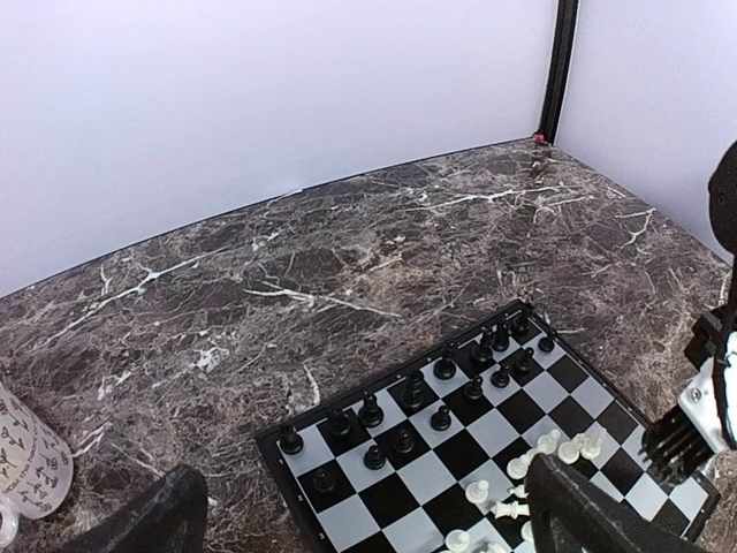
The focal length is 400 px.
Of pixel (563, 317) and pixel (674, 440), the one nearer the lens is pixel (674, 440).
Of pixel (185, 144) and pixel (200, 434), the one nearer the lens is pixel (200, 434).
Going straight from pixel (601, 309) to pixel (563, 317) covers 2.1 in.
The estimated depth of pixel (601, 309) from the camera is 15.0 in.
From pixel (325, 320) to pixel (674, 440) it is 12.4 in.
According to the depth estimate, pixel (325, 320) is 15.2 in from the camera.
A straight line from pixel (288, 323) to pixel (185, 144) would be 11.6 in long.
